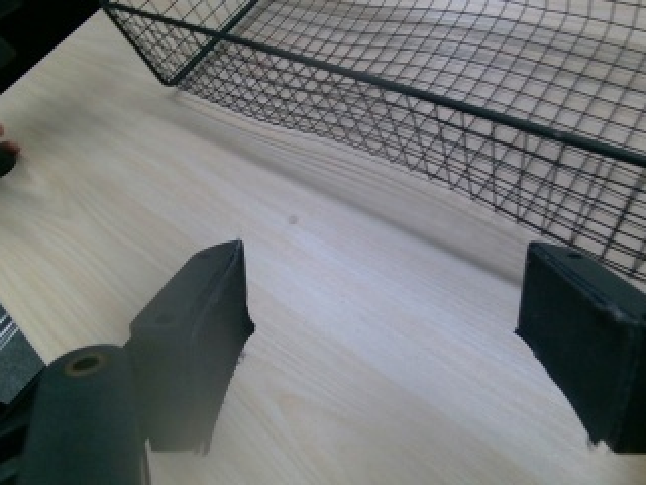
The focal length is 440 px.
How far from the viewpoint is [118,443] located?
5.2 centimetres

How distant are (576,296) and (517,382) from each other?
0.115 m

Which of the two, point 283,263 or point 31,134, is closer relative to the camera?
point 283,263

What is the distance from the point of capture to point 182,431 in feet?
0.242

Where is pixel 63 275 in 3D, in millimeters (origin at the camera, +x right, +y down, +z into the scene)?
(-171, 22, 297)

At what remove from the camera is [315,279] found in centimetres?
23.3

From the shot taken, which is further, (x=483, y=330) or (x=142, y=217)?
(x=142, y=217)

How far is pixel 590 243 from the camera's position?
19.4cm

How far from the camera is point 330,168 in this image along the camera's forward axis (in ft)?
0.878

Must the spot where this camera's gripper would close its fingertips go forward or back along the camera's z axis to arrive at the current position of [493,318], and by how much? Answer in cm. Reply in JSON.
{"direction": "forward", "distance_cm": 8.1}

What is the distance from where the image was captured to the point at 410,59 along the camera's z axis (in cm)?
29.1

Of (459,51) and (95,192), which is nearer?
(459,51)

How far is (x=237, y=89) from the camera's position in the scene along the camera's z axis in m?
0.340

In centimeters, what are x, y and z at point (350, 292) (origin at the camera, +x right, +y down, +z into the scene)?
(1.4, 2.5, 22.3)

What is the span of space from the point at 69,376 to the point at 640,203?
229 mm

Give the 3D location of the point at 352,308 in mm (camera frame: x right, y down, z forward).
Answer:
(15, 33, 218)

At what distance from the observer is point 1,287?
0.310m

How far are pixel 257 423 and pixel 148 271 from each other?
122mm

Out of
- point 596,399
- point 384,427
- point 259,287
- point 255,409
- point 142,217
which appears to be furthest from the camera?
point 142,217

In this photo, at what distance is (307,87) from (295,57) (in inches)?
4.71

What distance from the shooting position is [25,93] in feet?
1.465

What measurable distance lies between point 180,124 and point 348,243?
0.600ft

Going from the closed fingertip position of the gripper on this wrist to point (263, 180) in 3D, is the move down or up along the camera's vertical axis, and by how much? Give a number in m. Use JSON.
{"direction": "up", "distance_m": 0.045}

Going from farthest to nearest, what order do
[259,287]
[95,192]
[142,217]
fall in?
1. [95,192]
2. [142,217]
3. [259,287]

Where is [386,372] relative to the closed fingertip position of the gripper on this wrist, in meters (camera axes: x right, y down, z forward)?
(0.014, 0.052, 0.085)

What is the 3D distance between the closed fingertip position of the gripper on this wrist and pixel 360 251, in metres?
0.121

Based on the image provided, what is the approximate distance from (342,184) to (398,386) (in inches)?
4.72
